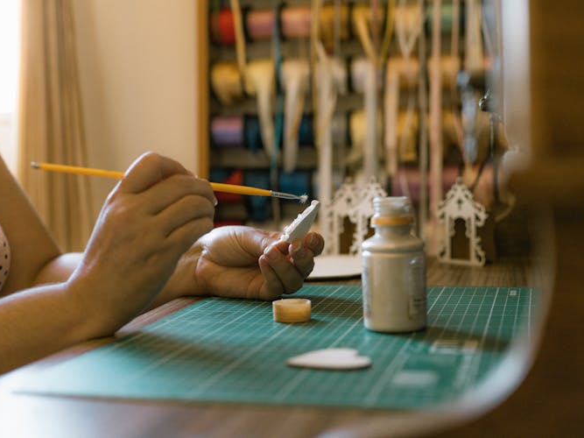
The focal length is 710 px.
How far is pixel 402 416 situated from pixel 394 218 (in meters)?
0.29

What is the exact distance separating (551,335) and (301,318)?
20.1 inches

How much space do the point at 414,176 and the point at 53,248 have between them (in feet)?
4.61

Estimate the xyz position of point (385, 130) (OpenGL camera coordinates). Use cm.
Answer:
(32, 30, -243)

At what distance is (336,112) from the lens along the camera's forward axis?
102 inches

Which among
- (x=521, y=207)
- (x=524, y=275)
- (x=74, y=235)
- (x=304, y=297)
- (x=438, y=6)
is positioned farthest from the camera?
(x=74, y=235)

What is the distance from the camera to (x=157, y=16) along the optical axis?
2875mm

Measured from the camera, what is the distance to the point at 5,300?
804 millimetres

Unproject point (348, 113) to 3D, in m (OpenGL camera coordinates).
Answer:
(0.20, 0.37, -2.50)

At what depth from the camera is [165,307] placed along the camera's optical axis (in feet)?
3.28

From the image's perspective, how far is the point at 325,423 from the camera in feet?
1.60

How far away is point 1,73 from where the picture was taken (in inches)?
113

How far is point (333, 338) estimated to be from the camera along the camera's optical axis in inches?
29.8

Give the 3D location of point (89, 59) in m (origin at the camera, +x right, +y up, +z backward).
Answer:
(-0.85, 0.67, -2.97)

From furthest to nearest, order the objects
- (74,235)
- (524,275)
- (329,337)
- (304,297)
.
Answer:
1. (74,235)
2. (524,275)
3. (304,297)
4. (329,337)

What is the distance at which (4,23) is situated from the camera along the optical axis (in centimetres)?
283

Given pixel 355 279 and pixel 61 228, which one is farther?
pixel 61 228

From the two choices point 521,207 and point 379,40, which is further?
point 379,40

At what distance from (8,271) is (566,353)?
1060 mm

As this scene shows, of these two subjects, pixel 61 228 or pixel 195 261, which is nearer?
pixel 195 261

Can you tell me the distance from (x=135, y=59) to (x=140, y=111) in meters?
0.22

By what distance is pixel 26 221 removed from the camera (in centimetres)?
128

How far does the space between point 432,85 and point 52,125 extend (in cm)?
145
